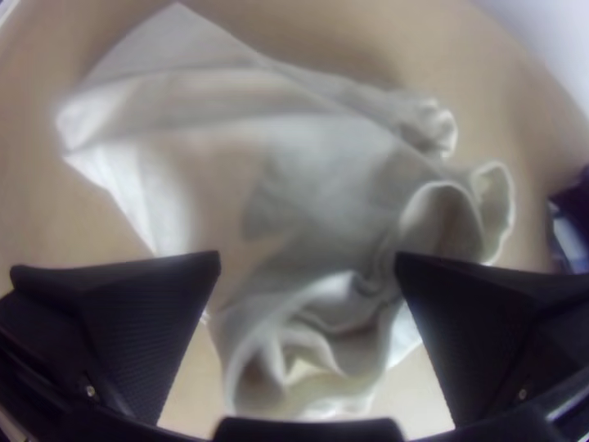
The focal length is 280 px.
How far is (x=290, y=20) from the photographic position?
0.19 meters

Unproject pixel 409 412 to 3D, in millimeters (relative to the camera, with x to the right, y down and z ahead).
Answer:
(85, 154, 168)

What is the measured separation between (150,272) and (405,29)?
0.25 meters

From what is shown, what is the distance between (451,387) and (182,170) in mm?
132

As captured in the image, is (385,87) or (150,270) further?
(385,87)

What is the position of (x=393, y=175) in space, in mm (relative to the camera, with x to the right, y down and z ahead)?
(36, -16, 98)

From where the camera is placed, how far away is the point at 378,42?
185 mm

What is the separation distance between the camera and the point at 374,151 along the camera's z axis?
9.9 centimetres

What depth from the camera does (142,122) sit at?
119mm

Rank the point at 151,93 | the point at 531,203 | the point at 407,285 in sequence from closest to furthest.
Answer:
the point at 407,285 → the point at 151,93 → the point at 531,203

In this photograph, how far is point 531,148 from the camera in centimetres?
17.4

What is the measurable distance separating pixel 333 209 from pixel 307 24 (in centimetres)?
17.4

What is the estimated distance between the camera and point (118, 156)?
121 millimetres

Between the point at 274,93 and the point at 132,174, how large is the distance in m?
0.08

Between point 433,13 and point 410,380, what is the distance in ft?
1.03

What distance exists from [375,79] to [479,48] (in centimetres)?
12.3

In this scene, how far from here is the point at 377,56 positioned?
184 millimetres

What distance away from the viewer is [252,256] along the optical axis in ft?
0.39

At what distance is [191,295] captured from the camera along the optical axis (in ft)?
0.29

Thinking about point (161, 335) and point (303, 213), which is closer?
point (161, 335)

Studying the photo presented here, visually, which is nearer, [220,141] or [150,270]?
[150,270]

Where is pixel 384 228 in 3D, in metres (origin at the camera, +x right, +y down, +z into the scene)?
(0.033, 0.003, 0.102)

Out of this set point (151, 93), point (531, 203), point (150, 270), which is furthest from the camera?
point (531, 203)
